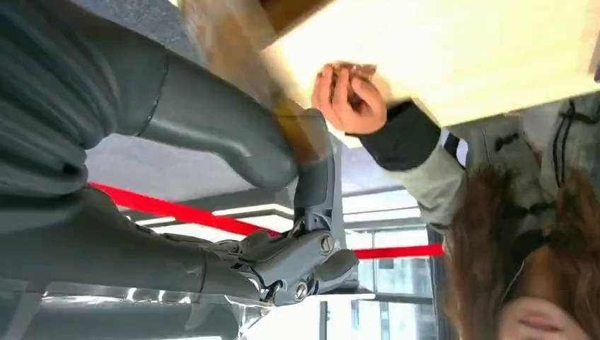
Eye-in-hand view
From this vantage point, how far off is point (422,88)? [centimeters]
42.0 cm.

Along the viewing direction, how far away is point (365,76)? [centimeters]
I'd say 39.0 cm.

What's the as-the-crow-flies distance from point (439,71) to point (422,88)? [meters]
They're about 0.041 m apart.

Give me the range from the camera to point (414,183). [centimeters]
The depth is 57.6 cm.

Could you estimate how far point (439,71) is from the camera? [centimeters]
The depth is 38.1 cm.

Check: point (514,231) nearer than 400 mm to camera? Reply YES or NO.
NO

